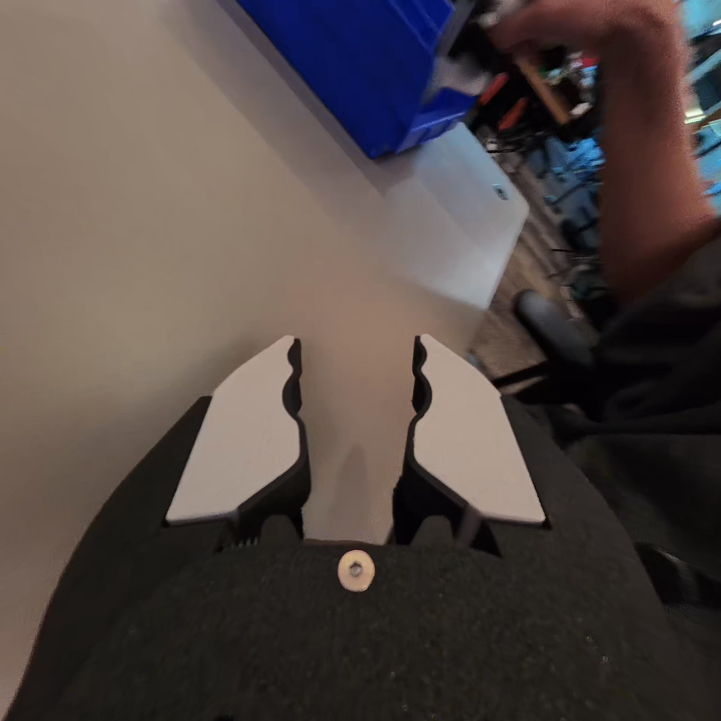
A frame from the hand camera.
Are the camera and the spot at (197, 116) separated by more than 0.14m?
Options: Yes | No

Yes

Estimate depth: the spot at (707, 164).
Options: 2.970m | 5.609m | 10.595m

2.970m

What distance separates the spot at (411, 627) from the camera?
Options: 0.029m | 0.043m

0.043m

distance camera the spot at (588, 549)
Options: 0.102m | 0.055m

0.055m

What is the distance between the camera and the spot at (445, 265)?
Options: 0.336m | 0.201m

0.336m

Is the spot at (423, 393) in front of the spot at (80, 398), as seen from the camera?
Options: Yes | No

Yes

